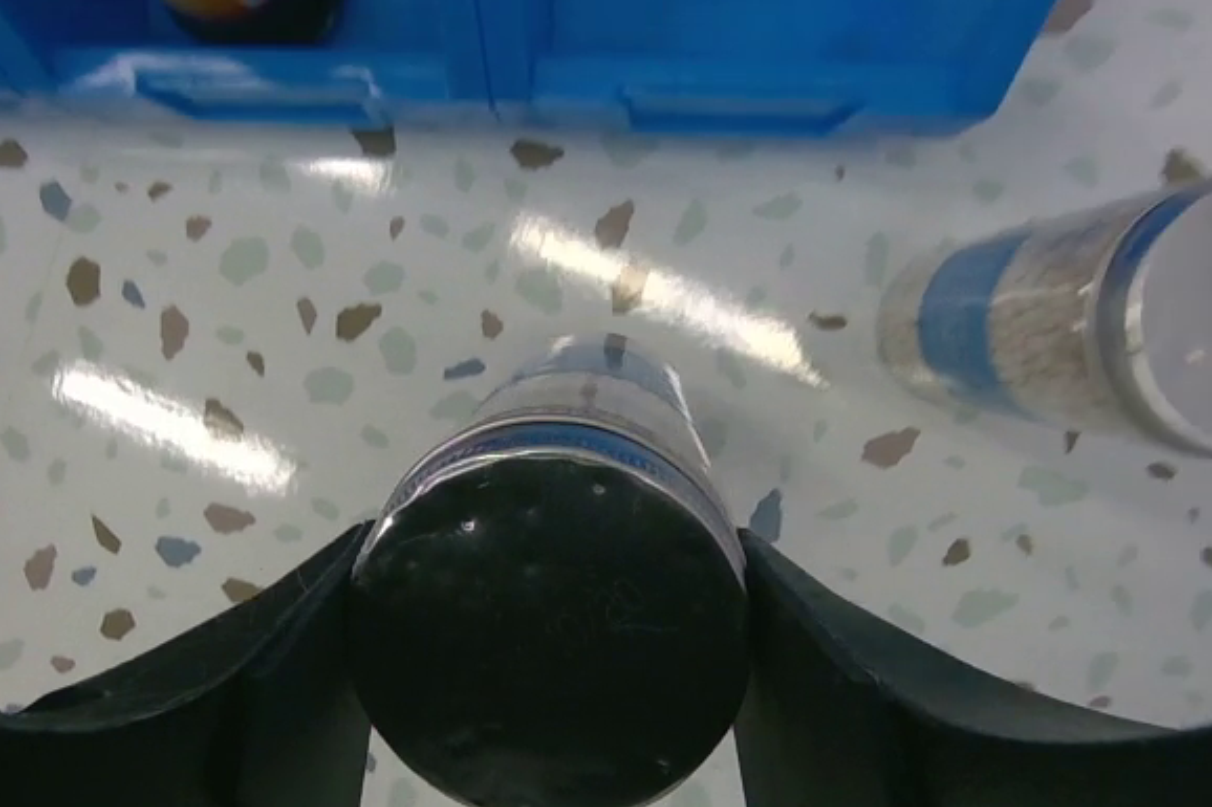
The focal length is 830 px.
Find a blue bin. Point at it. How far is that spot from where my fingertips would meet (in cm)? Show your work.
Where the fingertips would meet: pixel (554, 546), depth ~ 14.9 cm
Blue bin: pixel (808, 34), depth ~ 29.4 cm
Forward = object depth - fingertip depth = 29.4 - 14.9 = 14.5 cm
Right of the fingertips ~ 9.0 cm
Down from the fingertips ~ -16.6 cm
Total distance = sqrt(forward**2 + right**2 + down**2) = sqrt(14.5**2 + 9.0**2 + (-16.6)**2) = 23.8 cm
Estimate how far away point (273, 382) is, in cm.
32.4
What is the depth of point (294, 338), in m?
0.321
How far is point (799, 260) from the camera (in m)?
0.307
